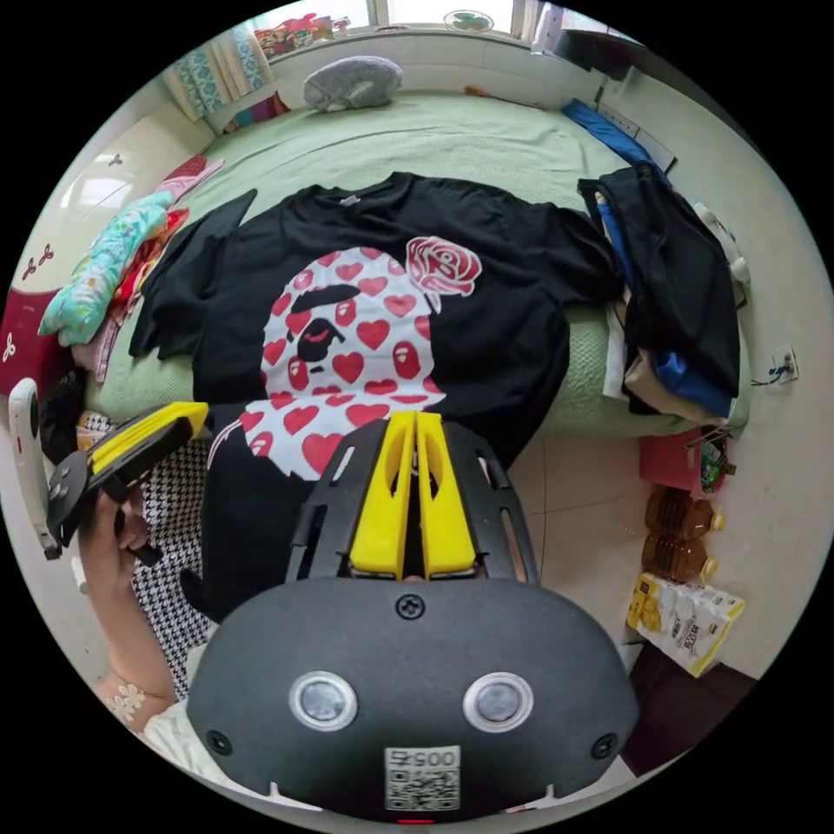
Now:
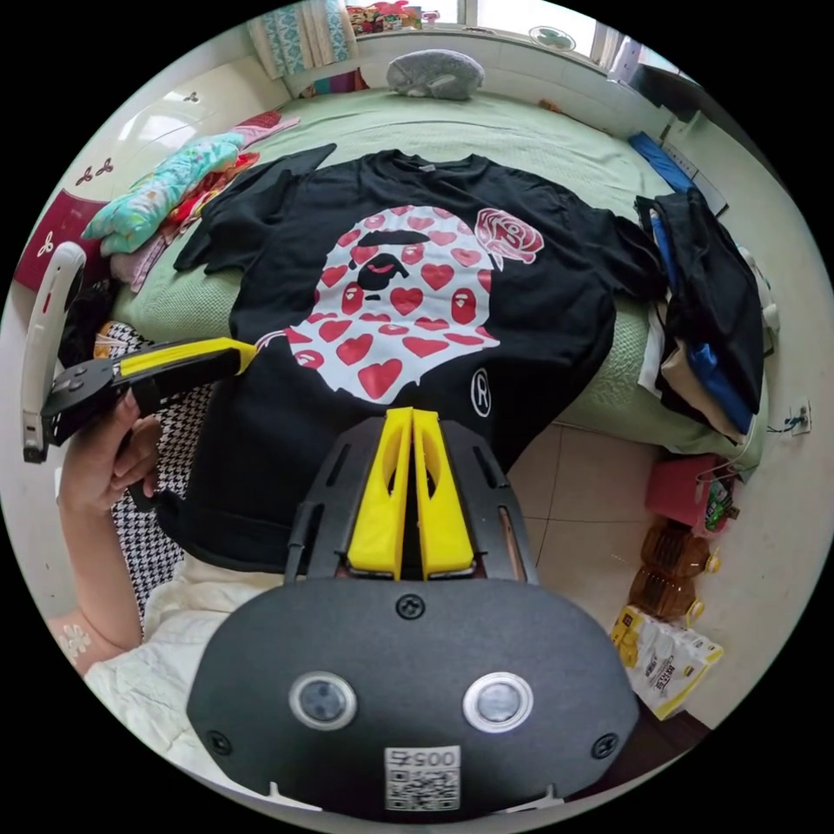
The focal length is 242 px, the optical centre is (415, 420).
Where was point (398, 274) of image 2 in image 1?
[335, 339]
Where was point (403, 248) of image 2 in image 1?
[336, 308]
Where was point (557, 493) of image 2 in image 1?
[548, 486]
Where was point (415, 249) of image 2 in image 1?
[348, 307]
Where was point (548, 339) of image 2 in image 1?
[498, 378]
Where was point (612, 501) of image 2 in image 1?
[605, 481]
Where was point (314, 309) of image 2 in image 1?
[267, 390]
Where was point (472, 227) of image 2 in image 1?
[403, 263]
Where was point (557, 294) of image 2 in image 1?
[502, 324]
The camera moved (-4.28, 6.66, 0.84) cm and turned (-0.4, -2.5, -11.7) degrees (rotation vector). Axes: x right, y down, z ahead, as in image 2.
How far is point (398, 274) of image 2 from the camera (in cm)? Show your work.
Match in image 1: (335, 339)
Lens distortion: too large to triangulate
Estimated depth: about 27.3 cm
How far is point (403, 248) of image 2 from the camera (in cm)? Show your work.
Match in image 1: (336, 308)
Lens distortion: too large to triangulate
Estimated depth: about 27.8 cm
